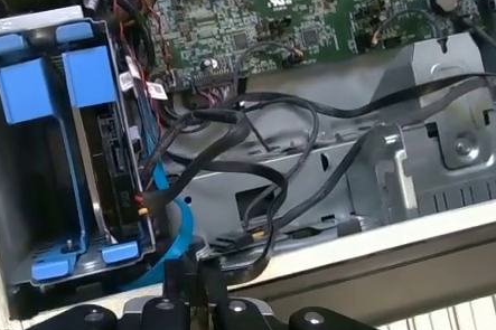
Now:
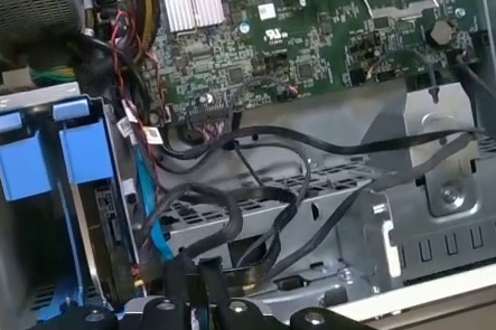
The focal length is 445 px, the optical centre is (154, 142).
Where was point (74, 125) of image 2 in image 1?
[77, 49]
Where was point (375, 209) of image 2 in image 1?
[387, 139]
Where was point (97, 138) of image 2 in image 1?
[101, 61]
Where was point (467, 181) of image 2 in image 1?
[481, 134]
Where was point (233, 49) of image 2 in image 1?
[237, 15]
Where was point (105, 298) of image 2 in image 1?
[108, 231]
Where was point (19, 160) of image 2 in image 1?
[21, 82]
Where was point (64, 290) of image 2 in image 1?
[65, 236]
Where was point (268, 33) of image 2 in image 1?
out of view
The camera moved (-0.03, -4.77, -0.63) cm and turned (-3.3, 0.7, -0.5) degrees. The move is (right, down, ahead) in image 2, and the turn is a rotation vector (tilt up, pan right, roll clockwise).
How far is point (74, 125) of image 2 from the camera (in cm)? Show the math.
Match in image 1: (77, 49)
Lens distortion: small
With the camera's turn undone = (77, 49) rotated by (3.3, -0.7, 0.5) degrees = (71, 21)
Shift in y = 21 - 125 = -104 px
Pixels from centre = 21 - 142 = -121 px
Depth = (focal length * move down - pixels from centre * move ahead) / shift = (445 * (-4.77) - (-121) * (-0.63)) / (-104) = (-2122.65 - 76.23) / (-104) = -2198.88 / (-104) = 21.1 cm
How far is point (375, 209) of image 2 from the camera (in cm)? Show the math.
Match in image 1: (387, 139)
Lens distortion: small
With the camera's turn undone = (387, 139) rotated by (3.3, -0.7, 0.5) degrees = (381, 115)
Shift in y = 115 - 209 = -94 px
Pixels from centre = 115 - 142 = -27 px
Depth = (focal length * move down - pixels from centre * move ahead) / shift = (445 * (-4.77) - (-27) * (-0.63)) / (-94) = (-2122.65 - 17.01) / (-94) = -2139.66 / (-94) = 22.8 cm
